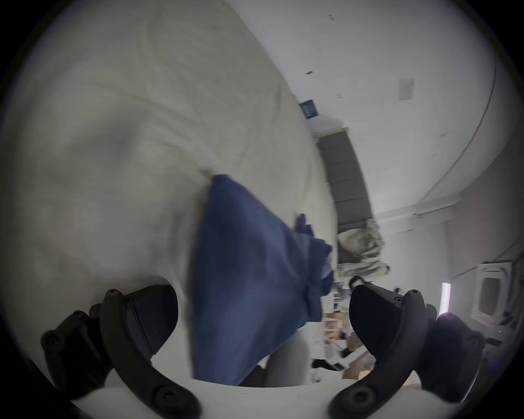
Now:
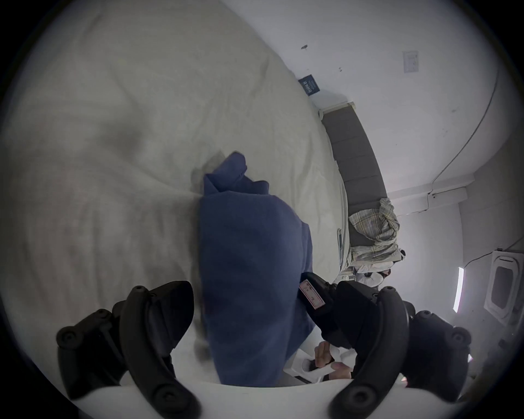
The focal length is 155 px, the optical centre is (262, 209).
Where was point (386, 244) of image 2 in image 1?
[372, 260]
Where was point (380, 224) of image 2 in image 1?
[366, 243]
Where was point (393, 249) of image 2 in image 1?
[378, 265]
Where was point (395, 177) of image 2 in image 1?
[382, 199]
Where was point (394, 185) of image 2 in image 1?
[380, 207]
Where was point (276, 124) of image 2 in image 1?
[286, 149]
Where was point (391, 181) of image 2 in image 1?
[378, 203]
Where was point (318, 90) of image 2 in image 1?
[316, 114]
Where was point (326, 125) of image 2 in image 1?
[322, 148]
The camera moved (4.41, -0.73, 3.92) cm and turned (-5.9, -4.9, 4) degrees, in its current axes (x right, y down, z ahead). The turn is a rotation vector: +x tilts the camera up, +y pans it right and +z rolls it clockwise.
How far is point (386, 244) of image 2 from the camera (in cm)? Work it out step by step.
Same point in image 1: (372, 260)
Lens distortion: too large to triangulate
Depth ≈ 65.5 cm
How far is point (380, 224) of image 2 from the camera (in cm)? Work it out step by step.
Same point in image 1: (366, 243)
Lens distortion: too large to triangulate
Depth ≈ 69.7 cm
